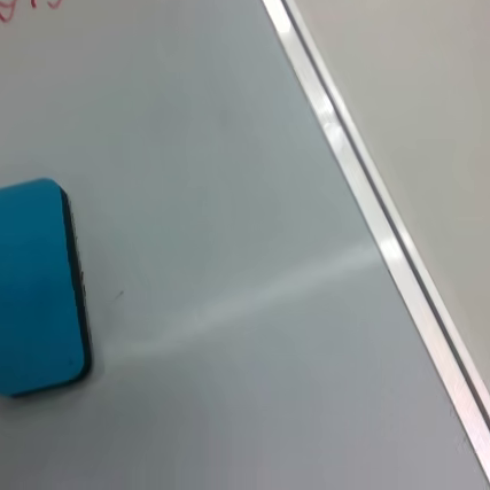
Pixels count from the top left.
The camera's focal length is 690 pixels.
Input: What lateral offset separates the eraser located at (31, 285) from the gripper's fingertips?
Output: Left by 4 inches
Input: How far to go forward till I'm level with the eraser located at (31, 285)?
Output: Around 10 inches
